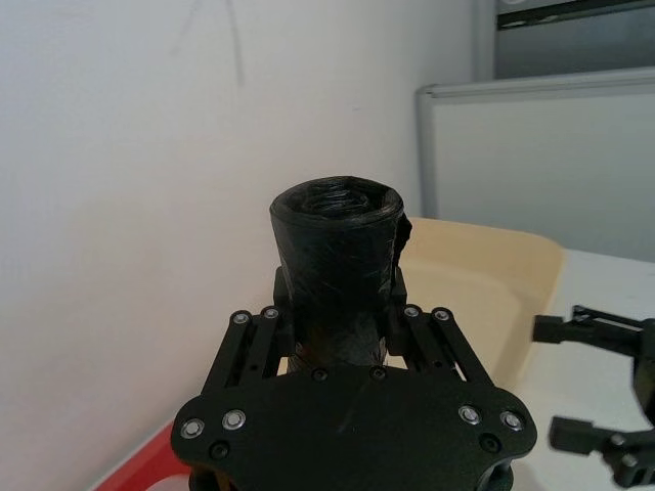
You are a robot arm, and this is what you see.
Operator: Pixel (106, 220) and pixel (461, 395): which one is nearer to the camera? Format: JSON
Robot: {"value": "pixel (461, 395)"}
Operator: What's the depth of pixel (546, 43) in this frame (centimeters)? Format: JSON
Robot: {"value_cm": 89.0}
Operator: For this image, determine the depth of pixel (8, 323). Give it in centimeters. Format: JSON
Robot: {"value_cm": 31.1}
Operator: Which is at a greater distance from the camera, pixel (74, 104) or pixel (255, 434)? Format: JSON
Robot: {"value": "pixel (74, 104)"}
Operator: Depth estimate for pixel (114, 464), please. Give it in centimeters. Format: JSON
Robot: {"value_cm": 38.9}
